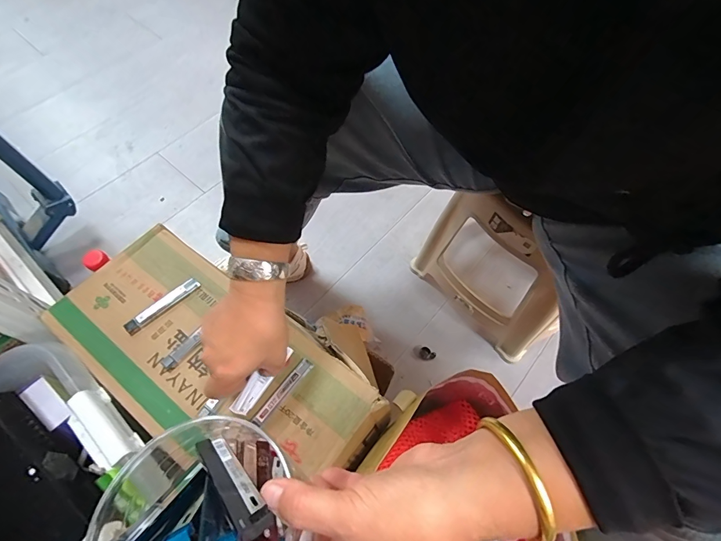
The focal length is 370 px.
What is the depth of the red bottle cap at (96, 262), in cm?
57.8
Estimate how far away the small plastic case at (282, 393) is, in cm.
41.7
